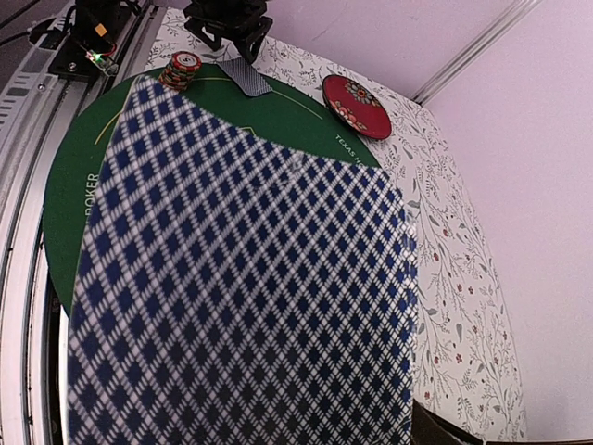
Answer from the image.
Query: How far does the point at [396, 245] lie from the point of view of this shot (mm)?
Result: Roughly 67 millimeters
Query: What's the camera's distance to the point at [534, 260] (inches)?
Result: Roughly 20.3 inches
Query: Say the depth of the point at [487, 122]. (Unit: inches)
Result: Roughly 24.9 inches
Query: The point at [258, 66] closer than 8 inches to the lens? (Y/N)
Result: N
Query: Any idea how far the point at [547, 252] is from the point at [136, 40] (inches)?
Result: Roughly 32.1 inches
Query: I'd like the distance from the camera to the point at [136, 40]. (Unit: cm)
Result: Roughly 37.2 centimeters
